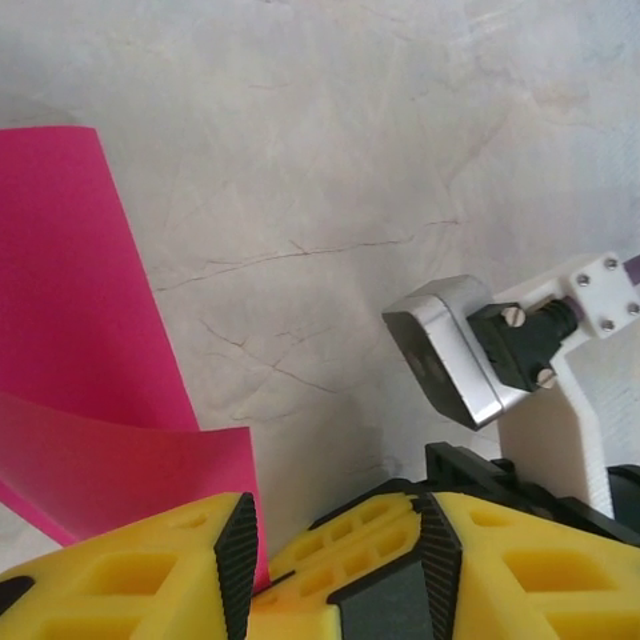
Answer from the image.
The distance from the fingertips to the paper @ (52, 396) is 7.6 cm.
